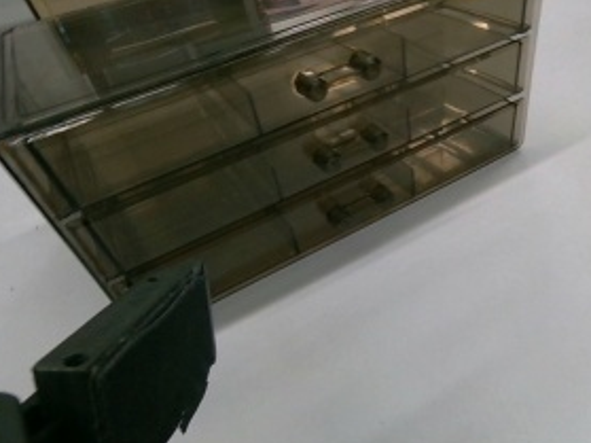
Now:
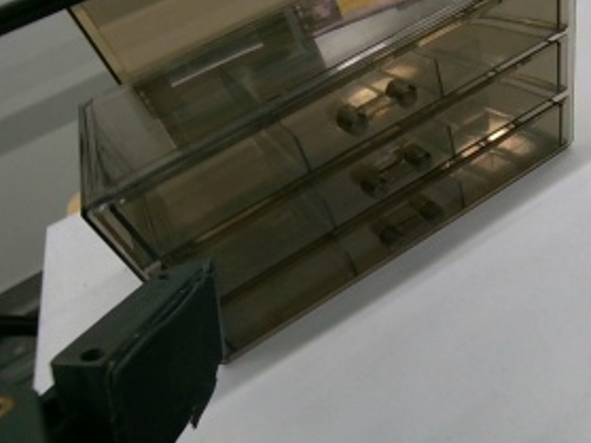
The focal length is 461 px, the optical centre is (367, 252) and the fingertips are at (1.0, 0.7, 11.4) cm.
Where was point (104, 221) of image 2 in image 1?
[17, 158]
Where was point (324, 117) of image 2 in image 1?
[281, 77]
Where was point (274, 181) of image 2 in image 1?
[219, 140]
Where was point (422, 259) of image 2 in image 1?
[367, 243]
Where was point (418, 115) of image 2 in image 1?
[375, 94]
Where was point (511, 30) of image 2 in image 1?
[473, 24]
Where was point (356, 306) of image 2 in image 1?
[296, 285]
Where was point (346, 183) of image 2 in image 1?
[297, 153]
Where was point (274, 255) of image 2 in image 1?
[211, 221]
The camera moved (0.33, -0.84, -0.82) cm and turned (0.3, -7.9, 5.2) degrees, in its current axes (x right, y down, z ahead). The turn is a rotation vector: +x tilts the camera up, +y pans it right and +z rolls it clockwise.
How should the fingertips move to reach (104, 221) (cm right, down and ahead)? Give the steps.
Match in image 1: (17, 158)
Lens distortion: small
With the camera's turn undone = (17, 158) rotated by (-0.3, 7.9, -5.2) degrees = (102, 195)
Parallax in y = 195 - 221 = -26 px
Pixels from centre = 195 - 252 = -57 px
Depth = (focal length * move down - pixels from centre * move ahead) / parallax = (461 * (-0.84) - (-57) * (-0.82)) / (-26) = (-387.24 - 46.74) / (-26) = -433.98 / (-26) = 16.7 cm
Right of the camera = (x - centre x) * depth / focal length = (104 - 367) * 16.7 / 461 = -9.5 cm
Down from the camera = (y - centre y) * depth / focal length = (221 - 252) * 16.7 / 461 = -1.1 cm
From the fingertips = (right, down, depth) - fingertips = (-9.5, -1.1, 16.7) - (1.0, 0.7, 11.4) = (-10.5, -1.8, 5.3) cm
Between the fingers? no
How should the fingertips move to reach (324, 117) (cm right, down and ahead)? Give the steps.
Match in image 1: (281, 77)
Lens distortion: small
With the camera's turn undone = (281, 77) rotated by (-0.3, 7.9, -5.2) degrees = (331, 88)
Parallax in y = 88 - 117 = -29 px
Pixels from centre = 88 - 252 = -164 px
Depth = (focal length * move down - pixels from centre * move ahead) / parallax = (461 * (-0.84) - (-164) * (-0.82)) / (-29) = (-387.24 - 134.48) / (-29) = -521.72 / (-29) = 18.0 cm
Right of the camera = (x - centre x) * depth / focal length = (324 - 367) * 18.0 / 461 = -1.7 cm
Down from the camera = (y - centre y) * depth / focal length = (117 - 252) * 18.0 / 461 = -5.3 cm
From the fingertips = (right, down, depth) - fingertips = (-1.7, -5.3, 18.0) - (1.0, 0.7, 11.4) = (-2.7, -6.0, 6.6) cm
Between the fingers? no
